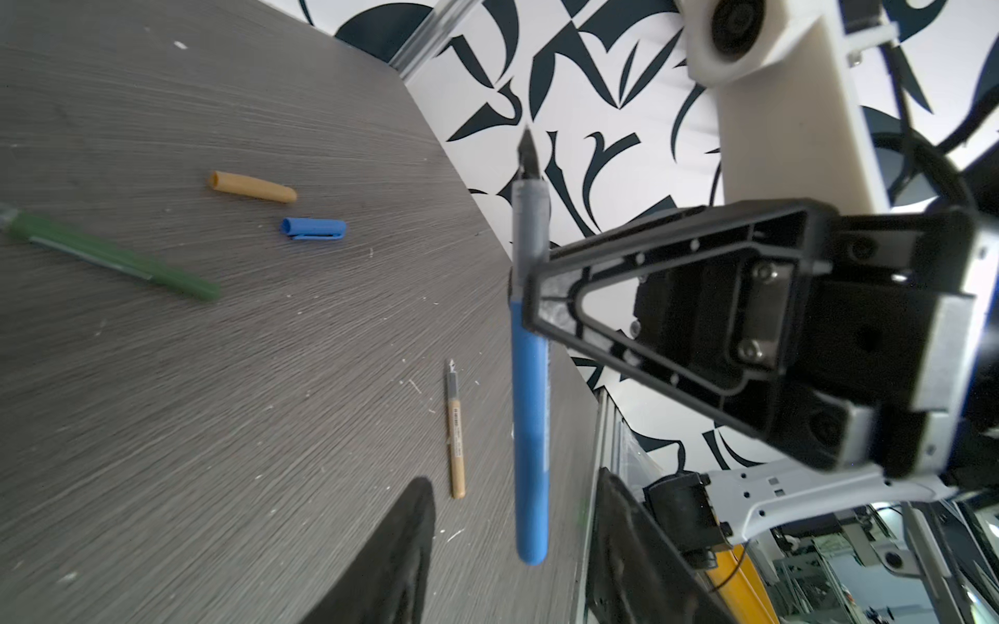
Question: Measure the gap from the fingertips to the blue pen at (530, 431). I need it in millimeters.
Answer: It measures 19 mm.

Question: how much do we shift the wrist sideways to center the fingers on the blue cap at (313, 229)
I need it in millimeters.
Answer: About 167 mm to the left, I think.

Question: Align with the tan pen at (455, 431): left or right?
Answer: It's left for the tan pen at (455, 431).

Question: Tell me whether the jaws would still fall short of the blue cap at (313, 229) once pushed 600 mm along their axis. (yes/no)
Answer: No

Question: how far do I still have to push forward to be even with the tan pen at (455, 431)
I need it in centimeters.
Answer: I'd say 17.7 cm.

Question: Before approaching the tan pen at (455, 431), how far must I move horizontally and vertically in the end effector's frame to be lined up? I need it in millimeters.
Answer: Go 49 mm to the left and 161 mm down.

